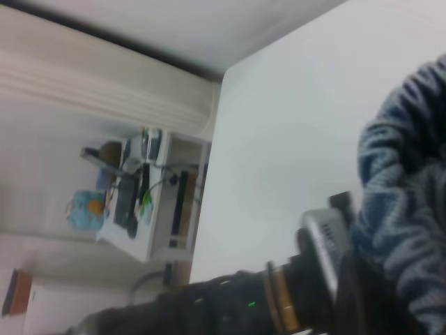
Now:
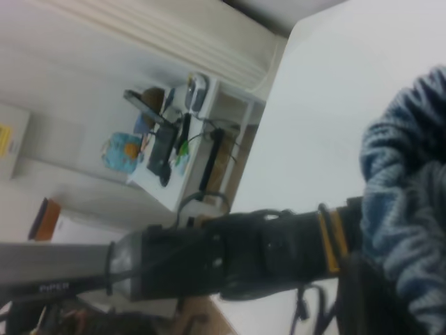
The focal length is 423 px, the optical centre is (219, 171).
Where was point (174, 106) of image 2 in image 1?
[132, 157]
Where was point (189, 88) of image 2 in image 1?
[143, 139]
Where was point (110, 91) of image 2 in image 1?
[67, 151]
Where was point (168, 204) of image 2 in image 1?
[139, 255]
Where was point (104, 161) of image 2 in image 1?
[69, 222]
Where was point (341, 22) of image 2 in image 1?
[261, 67]
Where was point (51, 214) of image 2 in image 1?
[23, 285]
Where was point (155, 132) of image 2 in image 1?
[117, 186]
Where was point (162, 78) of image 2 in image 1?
[116, 132]
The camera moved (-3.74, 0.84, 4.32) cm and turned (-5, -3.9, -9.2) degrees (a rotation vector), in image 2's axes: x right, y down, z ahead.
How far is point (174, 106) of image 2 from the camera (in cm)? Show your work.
Same point in image 1: (132, 157)
Lens distortion: small
Corrected for the turn = (132, 157) rotated by (5, 3.9, 9.2) degrees = (167, 109)
Shift in x = 167 - 174 = -7 px, too small to triangulate
Depth ≈ 213.8 cm
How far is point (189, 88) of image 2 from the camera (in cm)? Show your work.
Same point in image 1: (143, 139)
Lens distortion: small
Corrected for the turn = (143, 139) rotated by (5, 3.9, 9.2) degrees = (181, 93)
Shift in x = 181 - 189 = -8 px, too small to triangulate
Depth ≈ 179.0 cm
